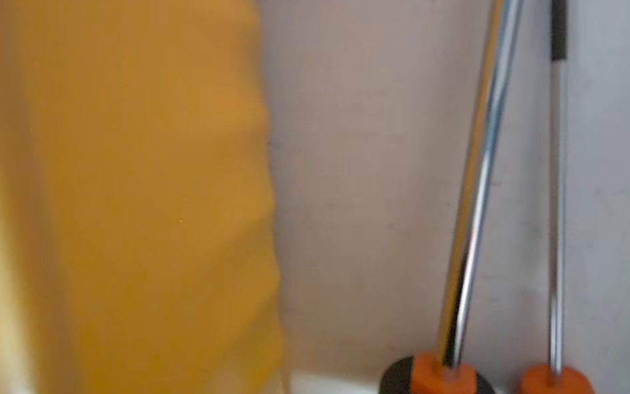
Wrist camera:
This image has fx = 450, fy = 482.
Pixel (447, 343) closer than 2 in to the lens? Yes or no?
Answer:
no
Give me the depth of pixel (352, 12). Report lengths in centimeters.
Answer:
about 8.5 cm
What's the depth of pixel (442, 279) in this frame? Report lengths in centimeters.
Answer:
about 9.4 cm
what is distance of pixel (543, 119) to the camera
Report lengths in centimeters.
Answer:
about 7.8 cm
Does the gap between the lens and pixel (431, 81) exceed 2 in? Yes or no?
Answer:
yes
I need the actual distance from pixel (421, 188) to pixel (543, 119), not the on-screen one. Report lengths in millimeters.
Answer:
about 27 mm
